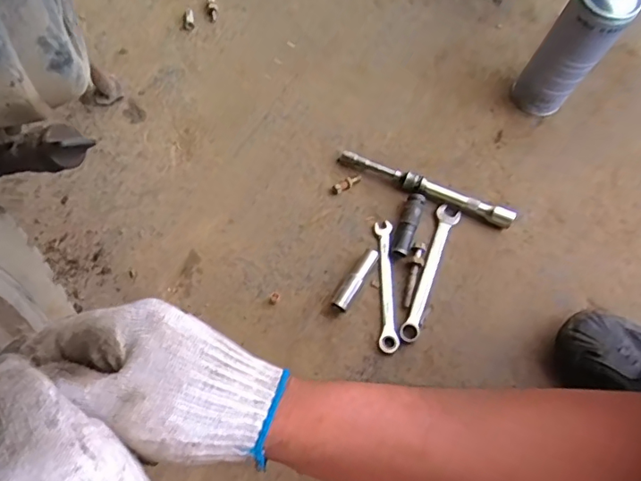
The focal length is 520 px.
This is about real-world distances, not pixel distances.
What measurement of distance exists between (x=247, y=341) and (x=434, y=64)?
1.491 ft

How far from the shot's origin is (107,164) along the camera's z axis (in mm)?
631

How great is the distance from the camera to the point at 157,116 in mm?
668

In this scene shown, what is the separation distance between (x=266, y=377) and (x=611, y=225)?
0.55m

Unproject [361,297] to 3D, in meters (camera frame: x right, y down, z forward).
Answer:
(0.046, 0.067, 0.592)

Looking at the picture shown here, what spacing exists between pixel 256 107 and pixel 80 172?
23.7cm

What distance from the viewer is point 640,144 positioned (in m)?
0.71

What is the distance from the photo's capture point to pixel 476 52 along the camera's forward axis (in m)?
0.77

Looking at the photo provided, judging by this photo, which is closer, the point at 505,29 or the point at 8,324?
the point at 8,324

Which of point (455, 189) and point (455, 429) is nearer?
point (455, 429)

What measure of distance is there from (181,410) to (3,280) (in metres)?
0.19

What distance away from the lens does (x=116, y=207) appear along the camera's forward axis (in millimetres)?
607

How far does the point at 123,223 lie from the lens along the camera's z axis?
600 mm

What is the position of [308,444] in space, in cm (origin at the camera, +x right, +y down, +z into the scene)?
(-0.6, 10.3, 25.2)

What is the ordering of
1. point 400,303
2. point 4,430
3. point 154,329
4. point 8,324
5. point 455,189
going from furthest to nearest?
point 455,189, point 400,303, point 8,324, point 154,329, point 4,430

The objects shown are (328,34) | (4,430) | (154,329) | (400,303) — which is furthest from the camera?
(328,34)

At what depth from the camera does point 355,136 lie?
672mm

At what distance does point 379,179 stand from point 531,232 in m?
0.20

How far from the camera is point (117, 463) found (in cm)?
21.5

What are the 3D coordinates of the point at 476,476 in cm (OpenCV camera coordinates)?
(8.0, 12.3, 26.5)

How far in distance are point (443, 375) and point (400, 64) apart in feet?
1.35

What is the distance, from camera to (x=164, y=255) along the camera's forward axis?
0.59 metres
